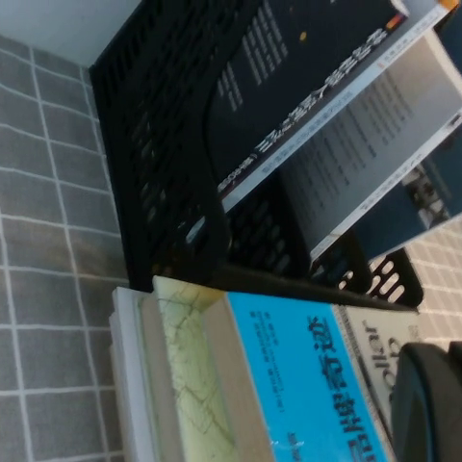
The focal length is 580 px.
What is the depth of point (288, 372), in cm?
35.2
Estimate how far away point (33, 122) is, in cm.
45.5
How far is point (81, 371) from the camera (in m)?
0.360
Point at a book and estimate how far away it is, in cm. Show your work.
Position in the image: (407, 111)
Endpoints: (296, 215), (454, 67)
Span in pixels = sqrt((454 - 296)^2 + (215 - 67)^2) = 216 px
Physical span ≈ 14.4 cm
Depth = focal length * physical span / span in pixels = 580 * 14.4 / 216 = 38.7 cm
